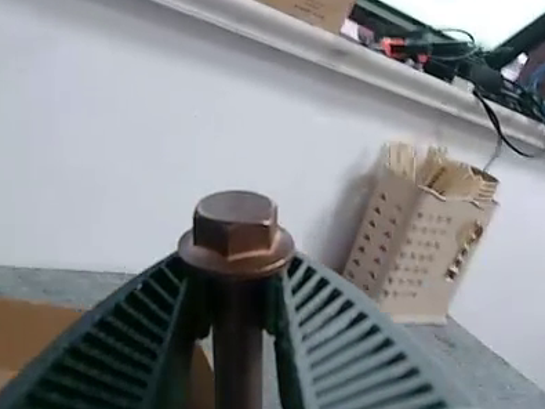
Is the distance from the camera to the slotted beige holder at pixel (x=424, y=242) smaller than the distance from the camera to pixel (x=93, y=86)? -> no
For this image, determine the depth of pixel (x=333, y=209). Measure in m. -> 0.703 metres
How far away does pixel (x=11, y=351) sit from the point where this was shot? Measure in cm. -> 39.1 centimetres
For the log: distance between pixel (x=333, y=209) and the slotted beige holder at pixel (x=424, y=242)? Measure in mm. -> 104 millimetres
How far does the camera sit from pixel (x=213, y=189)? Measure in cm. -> 59.8 centimetres
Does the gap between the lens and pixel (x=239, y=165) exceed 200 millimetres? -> yes
